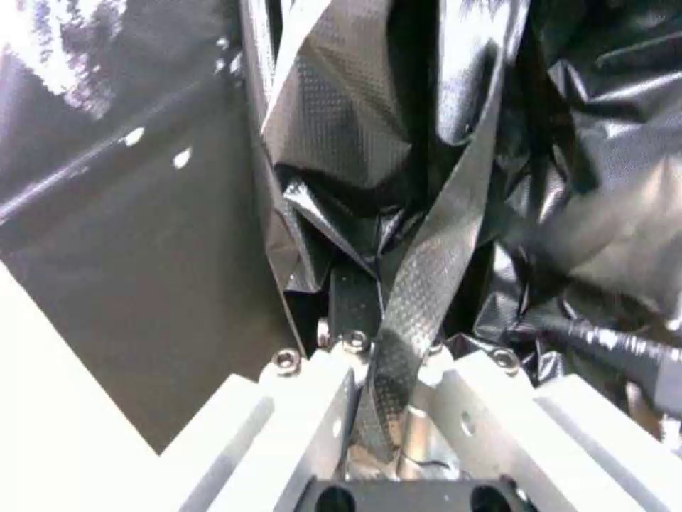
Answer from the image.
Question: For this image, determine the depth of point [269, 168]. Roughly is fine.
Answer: 10 cm

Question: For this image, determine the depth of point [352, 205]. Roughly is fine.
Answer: 10 cm

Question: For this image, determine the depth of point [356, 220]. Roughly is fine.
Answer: 10 cm

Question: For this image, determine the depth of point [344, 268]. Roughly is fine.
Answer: 11 cm

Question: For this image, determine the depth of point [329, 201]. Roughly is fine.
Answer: 10 cm

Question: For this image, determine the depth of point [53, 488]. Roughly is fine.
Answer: 12 cm

